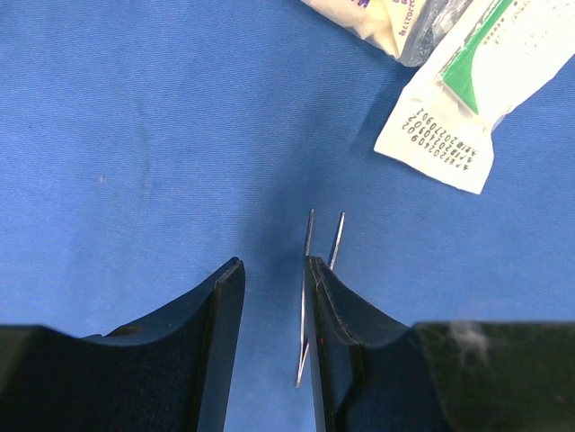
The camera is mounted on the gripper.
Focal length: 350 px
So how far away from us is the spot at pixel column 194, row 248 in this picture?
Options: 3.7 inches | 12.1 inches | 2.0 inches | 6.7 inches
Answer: 6.7 inches
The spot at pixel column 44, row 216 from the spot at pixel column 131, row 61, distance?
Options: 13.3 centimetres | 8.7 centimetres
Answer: 8.7 centimetres
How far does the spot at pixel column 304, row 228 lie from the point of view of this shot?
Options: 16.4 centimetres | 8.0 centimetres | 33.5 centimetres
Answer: 16.4 centimetres
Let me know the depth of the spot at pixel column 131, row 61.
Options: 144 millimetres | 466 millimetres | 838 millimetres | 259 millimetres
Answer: 144 millimetres
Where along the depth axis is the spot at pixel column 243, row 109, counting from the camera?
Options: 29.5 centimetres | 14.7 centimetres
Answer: 14.7 centimetres
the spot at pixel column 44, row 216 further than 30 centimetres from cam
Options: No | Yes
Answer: No
